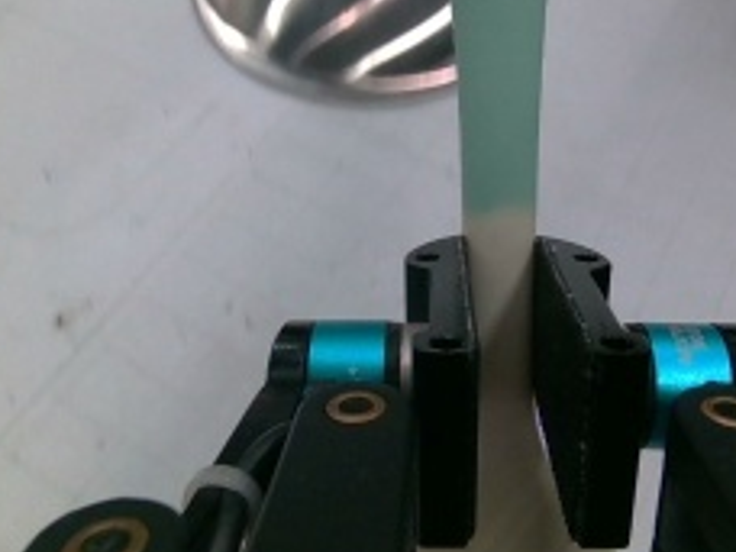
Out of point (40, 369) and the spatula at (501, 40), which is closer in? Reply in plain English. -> Looking at point (40, 369) and the spatula at (501, 40), what sits nearer the lens is the spatula at (501, 40).
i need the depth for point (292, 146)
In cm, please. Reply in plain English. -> Seen from the camera, point (292, 146) lies at a depth of 26.5cm.
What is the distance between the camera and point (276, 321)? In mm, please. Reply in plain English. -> The estimated depth of point (276, 321) from the camera is 232mm.
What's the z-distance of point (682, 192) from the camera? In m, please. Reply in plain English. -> From the viewpoint of this photo, point (682, 192) is 0.257m away.
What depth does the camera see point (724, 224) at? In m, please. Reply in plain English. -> The range from the camera to point (724, 224) is 0.250m.
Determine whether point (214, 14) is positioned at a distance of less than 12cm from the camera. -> Nope
